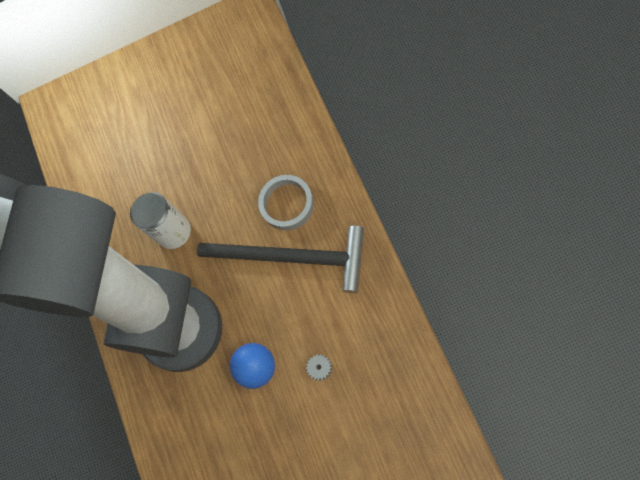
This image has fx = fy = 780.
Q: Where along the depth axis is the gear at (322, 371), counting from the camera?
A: 1.26 m.
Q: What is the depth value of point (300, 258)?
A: 1.31 m.
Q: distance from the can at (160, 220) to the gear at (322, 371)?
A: 0.36 m.
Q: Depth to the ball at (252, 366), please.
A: 1.22 m.
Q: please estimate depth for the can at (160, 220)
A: 1.26 m.
